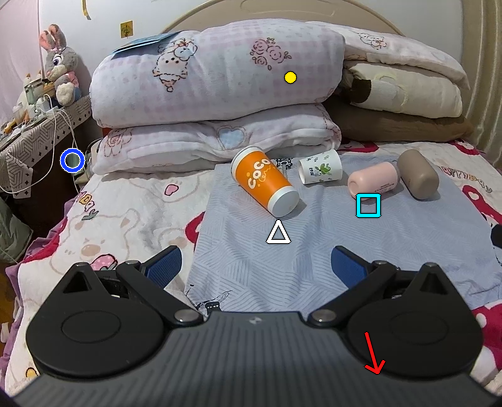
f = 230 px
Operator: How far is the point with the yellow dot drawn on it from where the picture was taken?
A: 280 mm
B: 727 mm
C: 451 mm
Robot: C
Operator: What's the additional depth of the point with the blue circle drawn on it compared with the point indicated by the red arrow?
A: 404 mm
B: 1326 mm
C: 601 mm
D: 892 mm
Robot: D
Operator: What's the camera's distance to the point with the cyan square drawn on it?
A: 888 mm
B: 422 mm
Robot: B
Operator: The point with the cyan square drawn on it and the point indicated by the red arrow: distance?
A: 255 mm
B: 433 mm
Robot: B
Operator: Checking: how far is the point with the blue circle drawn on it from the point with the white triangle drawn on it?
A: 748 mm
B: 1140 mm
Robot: B
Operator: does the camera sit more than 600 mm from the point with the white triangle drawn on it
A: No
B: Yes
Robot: A
